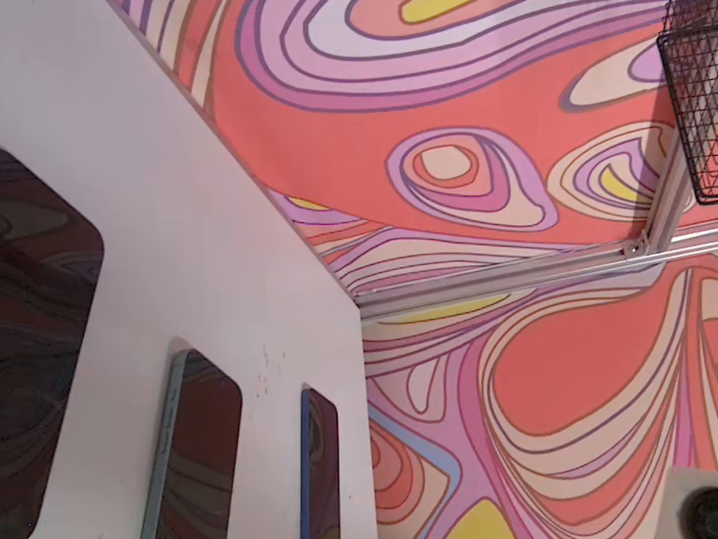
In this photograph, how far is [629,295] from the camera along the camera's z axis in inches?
30.84

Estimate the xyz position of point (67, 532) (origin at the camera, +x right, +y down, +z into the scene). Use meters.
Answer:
(-0.128, 0.113, 0.279)

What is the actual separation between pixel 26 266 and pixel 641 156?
24.39 inches

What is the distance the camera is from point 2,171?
0.286 metres

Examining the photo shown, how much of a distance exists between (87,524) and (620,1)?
0.512m

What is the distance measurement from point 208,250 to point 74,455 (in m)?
0.193

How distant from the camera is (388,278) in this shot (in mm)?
843

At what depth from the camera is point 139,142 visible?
406mm

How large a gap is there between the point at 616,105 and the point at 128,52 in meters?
0.448

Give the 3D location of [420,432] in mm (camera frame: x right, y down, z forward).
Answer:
(93, 219, 801)

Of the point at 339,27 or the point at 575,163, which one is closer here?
the point at 339,27

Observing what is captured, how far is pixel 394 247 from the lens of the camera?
0.772m

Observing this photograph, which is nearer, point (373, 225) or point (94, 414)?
point (94, 414)

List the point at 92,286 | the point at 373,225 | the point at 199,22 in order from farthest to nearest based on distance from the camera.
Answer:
1. the point at 373,225
2. the point at 199,22
3. the point at 92,286

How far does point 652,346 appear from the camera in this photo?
743mm

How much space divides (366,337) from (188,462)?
53.8cm

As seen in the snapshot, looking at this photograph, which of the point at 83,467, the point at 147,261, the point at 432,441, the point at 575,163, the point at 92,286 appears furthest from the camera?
the point at 432,441

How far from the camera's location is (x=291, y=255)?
24.45 inches

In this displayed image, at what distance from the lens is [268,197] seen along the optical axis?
644mm

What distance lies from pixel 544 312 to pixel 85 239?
64.6 cm

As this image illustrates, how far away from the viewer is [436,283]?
2.827ft

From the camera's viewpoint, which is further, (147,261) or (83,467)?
(147,261)

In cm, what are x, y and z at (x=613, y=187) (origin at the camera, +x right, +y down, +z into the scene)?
(33.0, -9.8, 69.6)
